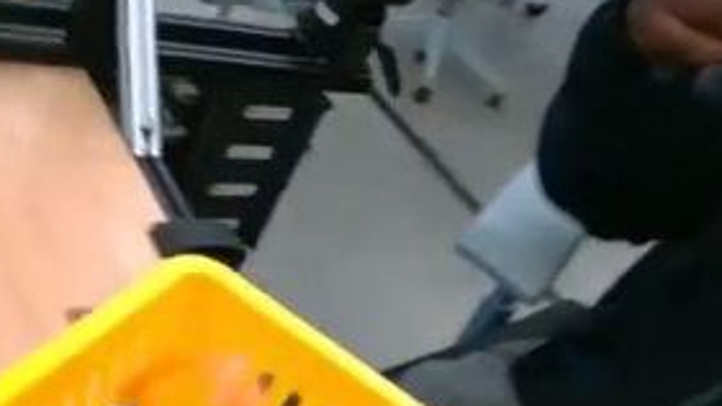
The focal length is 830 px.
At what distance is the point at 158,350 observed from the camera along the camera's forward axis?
0.528 ft

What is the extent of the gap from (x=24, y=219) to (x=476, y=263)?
0.473 metres

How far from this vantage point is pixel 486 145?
117.07 inches

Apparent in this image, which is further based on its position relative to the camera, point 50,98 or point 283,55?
point 283,55

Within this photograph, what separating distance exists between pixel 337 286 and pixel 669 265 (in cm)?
129.1

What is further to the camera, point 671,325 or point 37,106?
point 671,325

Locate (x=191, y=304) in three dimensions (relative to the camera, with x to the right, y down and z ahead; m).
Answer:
(-0.035, 0.021, 0.165)

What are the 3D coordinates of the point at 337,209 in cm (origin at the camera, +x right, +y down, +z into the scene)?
(-7.0, 1.9, 223.9)

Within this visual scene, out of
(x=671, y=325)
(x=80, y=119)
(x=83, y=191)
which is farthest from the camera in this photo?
(x=671, y=325)

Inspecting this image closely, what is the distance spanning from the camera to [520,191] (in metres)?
0.872

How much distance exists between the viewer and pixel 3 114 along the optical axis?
0.534 metres

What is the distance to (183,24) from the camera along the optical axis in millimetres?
707

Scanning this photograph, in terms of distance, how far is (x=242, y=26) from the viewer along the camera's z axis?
75.2 cm

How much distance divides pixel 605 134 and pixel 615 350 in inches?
7.86

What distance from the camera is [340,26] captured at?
29.58 inches

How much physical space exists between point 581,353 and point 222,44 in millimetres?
411

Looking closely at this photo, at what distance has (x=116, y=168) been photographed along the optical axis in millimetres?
540

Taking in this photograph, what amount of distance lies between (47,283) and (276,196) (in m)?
0.399

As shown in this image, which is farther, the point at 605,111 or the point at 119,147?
the point at 605,111

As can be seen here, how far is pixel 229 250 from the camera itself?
1.695ft

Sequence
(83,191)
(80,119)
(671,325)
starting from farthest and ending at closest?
(671,325) > (80,119) > (83,191)

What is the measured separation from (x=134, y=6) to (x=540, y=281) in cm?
45.6

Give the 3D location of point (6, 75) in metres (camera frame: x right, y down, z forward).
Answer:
(-0.252, -0.092, 0.571)
